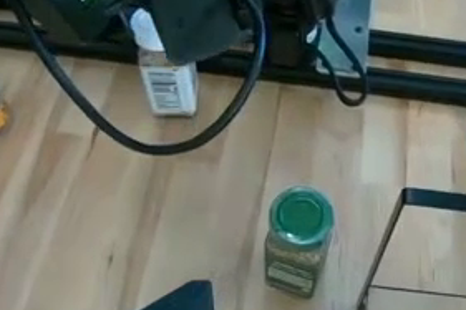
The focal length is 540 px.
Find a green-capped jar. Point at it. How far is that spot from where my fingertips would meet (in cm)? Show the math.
Where the fingertips would meet: pixel (360, 301), depth ≈ 10.9 cm
Green-capped jar: pixel (300, 211), depth ≈ 36.8 cm
Forward = object depth - fingertip depth = 36.8 - 10.9 = 25.9 cm
Right of the fingertips ≈ -1.6 cm
Down from the fingertips ≈ -1.8 cm
Straight-line distance = √(forward² + right² + down²) = √(25.9² + (-1.6)² + (-1.8)²) = 26.0 cm
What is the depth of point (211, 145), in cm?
52.0
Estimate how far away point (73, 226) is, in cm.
47.0
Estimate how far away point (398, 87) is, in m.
0.558
